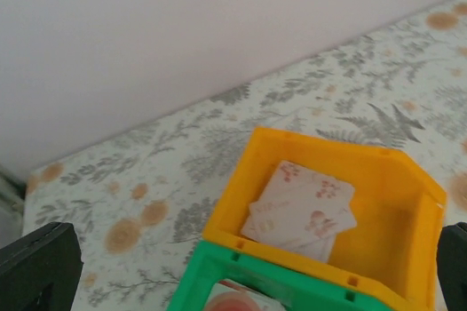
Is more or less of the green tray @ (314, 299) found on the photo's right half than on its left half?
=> more
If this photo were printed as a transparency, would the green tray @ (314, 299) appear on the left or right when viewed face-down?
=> left
